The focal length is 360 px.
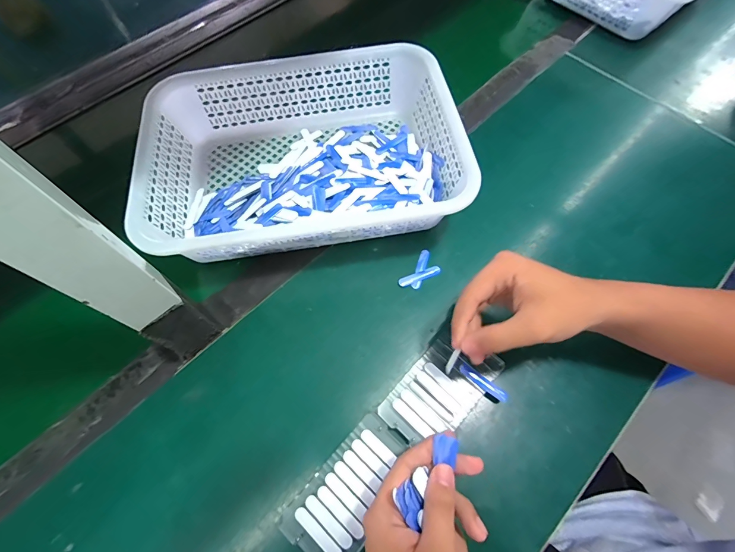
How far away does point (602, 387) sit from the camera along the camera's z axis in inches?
14.48

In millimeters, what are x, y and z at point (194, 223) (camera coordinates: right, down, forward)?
(-209, -63, 437)

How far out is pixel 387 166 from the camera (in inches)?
18.26

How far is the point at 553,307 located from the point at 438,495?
16.5 centimetres

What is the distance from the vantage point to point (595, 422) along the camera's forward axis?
13.94 inches

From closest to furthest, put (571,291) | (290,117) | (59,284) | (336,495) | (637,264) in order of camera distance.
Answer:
(59,284) < (571,291) < (336,495) < (637,264) < (290,117)

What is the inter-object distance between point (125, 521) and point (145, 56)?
2.176 feet

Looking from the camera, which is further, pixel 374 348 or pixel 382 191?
pixel 382 191

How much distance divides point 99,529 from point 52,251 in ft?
0.89

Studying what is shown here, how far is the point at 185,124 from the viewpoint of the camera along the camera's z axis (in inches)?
19.11

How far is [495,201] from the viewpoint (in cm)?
46.3

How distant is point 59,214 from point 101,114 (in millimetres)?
1162

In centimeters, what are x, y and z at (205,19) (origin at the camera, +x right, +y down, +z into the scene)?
(-28.0, -44.4, 62.6)

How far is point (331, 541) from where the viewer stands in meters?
0.30

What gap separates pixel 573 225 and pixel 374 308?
26.8cm

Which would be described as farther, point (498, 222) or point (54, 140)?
point (54, 140)

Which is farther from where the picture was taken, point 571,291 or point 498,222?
point 498,222

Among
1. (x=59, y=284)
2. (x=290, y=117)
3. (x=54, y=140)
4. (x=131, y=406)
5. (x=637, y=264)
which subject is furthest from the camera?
(x=54, y=140)

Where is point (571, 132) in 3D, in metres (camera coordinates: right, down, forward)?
(0.291, -0.203, 0.514)

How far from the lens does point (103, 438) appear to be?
0.35 meters

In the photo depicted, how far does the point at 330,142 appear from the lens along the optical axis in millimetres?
505

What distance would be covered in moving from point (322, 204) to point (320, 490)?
28.5 cm

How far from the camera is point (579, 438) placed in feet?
1.14
